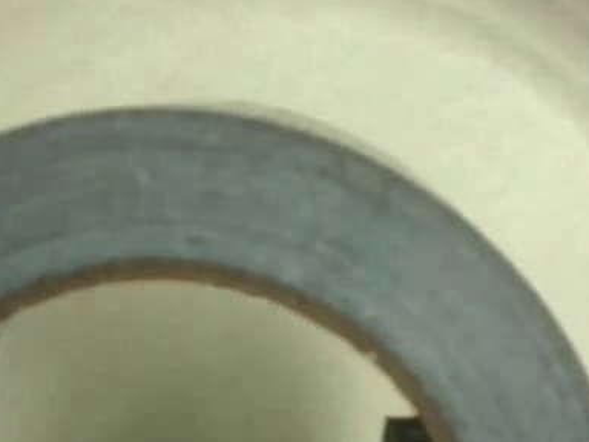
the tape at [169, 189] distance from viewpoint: 13.5 centimetres
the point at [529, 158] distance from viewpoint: 23.2 centimetres
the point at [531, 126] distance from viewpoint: 23.1 centimetres
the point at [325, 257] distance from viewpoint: 13.5 centimetres
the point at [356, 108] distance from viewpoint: 23.3 centimetres
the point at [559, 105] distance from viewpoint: 22.9 centimetres
